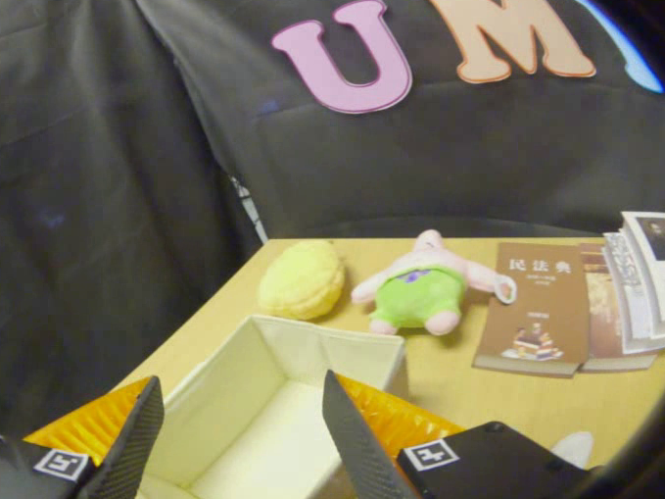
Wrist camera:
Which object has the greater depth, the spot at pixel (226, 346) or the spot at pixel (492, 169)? the spot at pixel (492, 169)
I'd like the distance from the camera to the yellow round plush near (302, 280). 53.6cm
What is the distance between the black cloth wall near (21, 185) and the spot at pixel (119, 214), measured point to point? 26.8cm
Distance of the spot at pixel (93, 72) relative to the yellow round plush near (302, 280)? 81.9cm
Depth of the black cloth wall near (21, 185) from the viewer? 43.4cm
